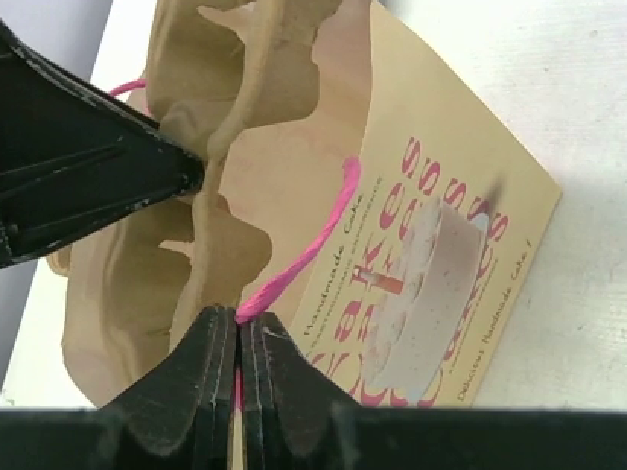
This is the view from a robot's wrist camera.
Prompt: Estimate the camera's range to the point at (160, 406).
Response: Around 81 millimetres.

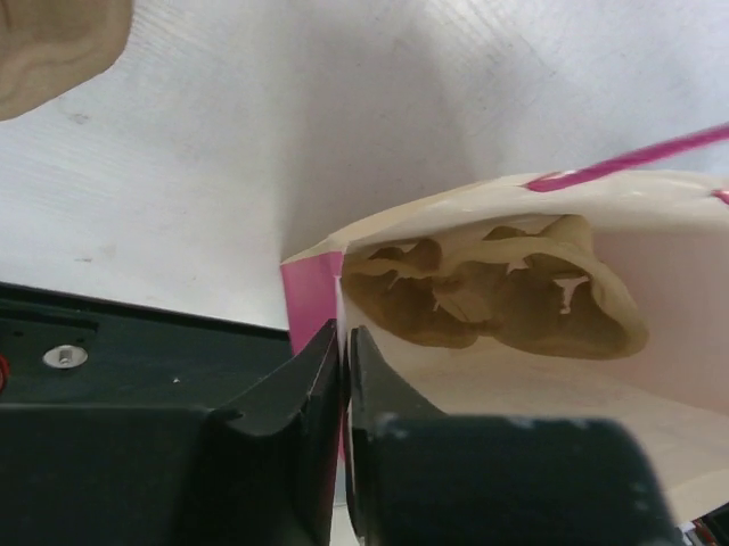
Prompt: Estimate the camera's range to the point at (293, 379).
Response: Around 92 millimetres.

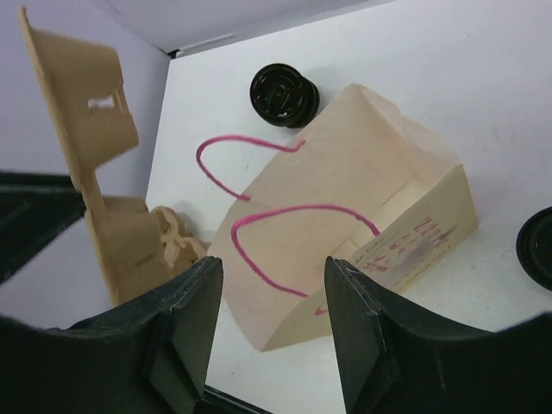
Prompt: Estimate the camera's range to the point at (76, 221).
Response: Around 216 millimetres.

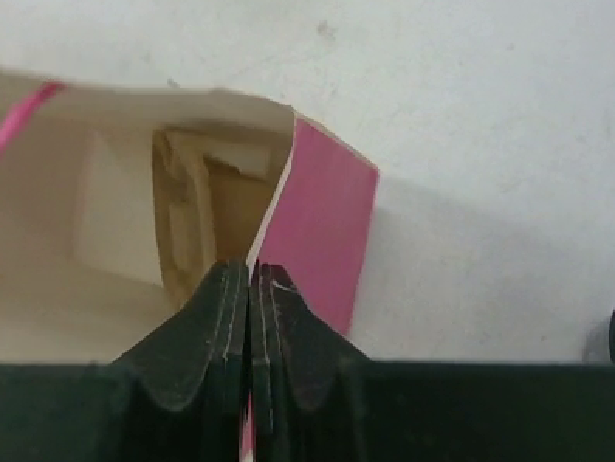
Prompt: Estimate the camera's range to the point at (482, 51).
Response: Around 463 millimetres.

